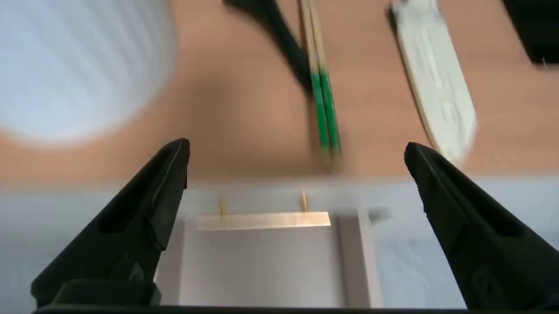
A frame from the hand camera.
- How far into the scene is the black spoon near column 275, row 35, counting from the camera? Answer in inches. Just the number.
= 11.0
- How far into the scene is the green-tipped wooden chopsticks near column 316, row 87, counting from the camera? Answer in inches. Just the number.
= 9.9
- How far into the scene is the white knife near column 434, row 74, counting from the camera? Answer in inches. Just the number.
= 10.3
